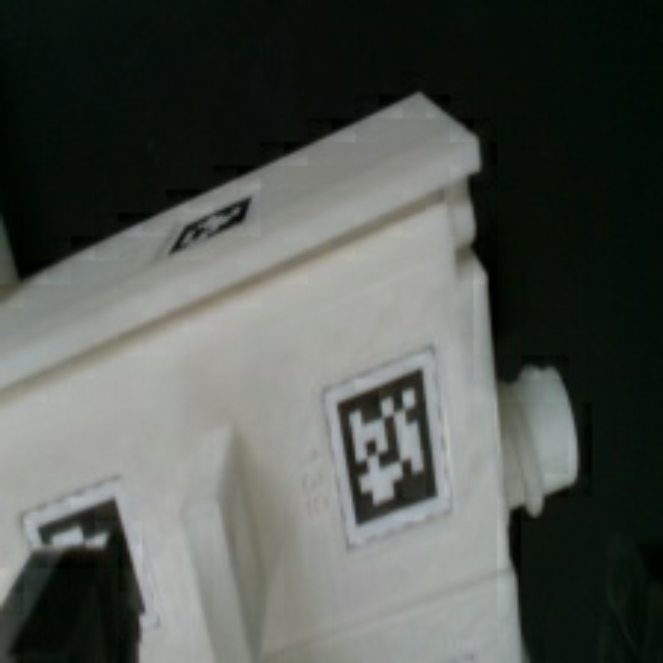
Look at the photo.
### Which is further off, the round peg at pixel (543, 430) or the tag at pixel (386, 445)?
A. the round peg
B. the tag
A

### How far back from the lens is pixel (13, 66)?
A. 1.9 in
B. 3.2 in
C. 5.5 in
C

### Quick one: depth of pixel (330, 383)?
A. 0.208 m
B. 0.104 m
B

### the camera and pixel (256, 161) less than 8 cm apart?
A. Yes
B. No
B

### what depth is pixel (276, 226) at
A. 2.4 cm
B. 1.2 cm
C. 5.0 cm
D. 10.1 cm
D

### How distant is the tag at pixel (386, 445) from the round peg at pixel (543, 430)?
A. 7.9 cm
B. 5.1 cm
B

